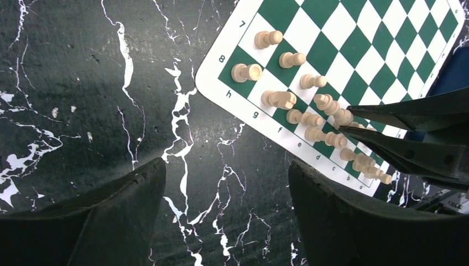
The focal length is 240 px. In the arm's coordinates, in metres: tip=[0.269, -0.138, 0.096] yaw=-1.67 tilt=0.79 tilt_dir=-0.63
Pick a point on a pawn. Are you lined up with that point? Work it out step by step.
Pawn: pixel (290, 59)
Where the gripper would land if it went straight down: (187, 137)
Gap right in the image ≈ 0.098 m
Gap up in the image ≈ 0.071 m
Image right, in the arm's axes = (cos(yaw), sin(yaw)) = (cos(-1.67), sin(-1.67)) = (-0.099, -0.995)
Image up, in the arm's axes = (-sin(yaw), cos(yaw)) = (0.995, -0.099)
Move = gap right × image right + gap up × image up = 0.098 × (-0.099, -0.995) + 0.071 × (0.995, -0.099) = (0.061, -0.105) m
Target = tip + move = (0.269, -0.138) + (0.061, -0.105) = (0.330, -0.243) m
Length of the move = √(0.061² + (-0.105)²) = 0.121 m
Lined up (within 0.02 m)? 0.121 ≥ 0.02, so no
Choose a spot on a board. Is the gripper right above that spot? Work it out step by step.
Board: pixel (375, 44)
Where the gripper would land if it went straight down: (187, 137)
Gap right in the image ≈ 0.246 m
Gap up in the image ≈ 0.098 m
Image right, in the arm's axes = (cos(yaw), sin(yaw)) = (cos(-1.67), sin(-1.67)) = (-0.099, -0.995)
Image up, in the arm's axes = (-sin(yaw), cos(yaw)) = (0.995, -0.099)
Move = gap right × image right + gap up × image up = 0.246 × (-0.099, -0.995) + 0.098 × (0.995, -0.099) = (0.073, -0.254) m
Target = tip + move = (0.269, -0.138) + (0.073, -0.254) = (0.342, -0.392) m
Length of the move = √(0.073² + (-0.254)²) = 0.264 m
Lined up (within 0.02 m)? 0.264 ≥ 0.02, so no
